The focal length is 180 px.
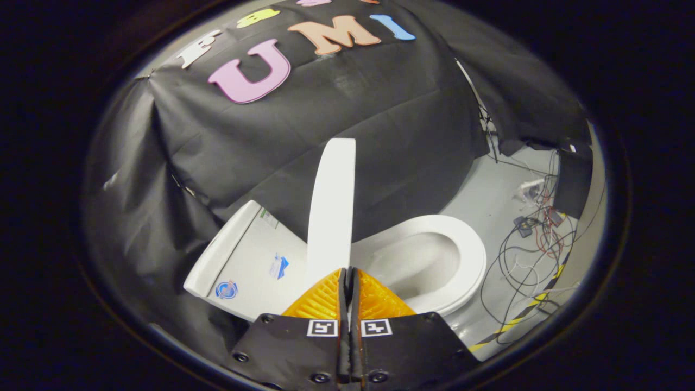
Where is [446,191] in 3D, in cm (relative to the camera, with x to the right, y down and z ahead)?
(50.8, -6.6, 85.9)

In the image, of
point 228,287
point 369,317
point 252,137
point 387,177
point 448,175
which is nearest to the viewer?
point 369,317

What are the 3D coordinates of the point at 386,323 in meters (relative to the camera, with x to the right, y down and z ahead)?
(0.016, 0.064, 0.063)

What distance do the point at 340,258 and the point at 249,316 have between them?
0.28m

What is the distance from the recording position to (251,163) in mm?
572

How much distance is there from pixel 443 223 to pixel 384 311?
37.4cm

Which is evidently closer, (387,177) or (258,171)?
(258,171)

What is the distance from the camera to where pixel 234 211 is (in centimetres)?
61.0

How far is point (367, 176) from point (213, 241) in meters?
0.59

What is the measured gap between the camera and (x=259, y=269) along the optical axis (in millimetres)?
327

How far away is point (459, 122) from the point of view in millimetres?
703

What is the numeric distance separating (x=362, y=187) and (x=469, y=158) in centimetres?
69.8

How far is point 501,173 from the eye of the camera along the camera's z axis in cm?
80.1

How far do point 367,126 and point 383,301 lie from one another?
0.66 metres

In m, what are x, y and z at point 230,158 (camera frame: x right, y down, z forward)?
(-0.457, -0.189, 0.539)

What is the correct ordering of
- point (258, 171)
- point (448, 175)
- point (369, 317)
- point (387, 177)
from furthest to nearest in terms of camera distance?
point (448, 175) > point (387, 177) > point (258, 171) > point (369, 317)

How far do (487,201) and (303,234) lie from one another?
0.94 m

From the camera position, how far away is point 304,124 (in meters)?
0.56

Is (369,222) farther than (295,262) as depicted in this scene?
Yes

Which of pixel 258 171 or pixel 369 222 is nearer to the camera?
pixel 258 171

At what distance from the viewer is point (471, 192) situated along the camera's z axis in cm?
86.5

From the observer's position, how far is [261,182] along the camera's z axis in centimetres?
61.3

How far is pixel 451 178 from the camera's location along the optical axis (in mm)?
835
